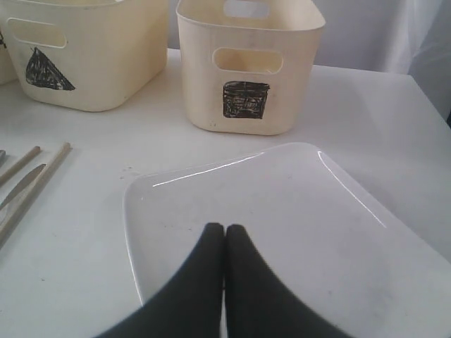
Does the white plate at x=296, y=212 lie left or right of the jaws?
right

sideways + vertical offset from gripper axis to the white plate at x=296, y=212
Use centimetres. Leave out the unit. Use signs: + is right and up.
[7.6, -10.6]

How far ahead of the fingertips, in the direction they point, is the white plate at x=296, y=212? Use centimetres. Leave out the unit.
21.0

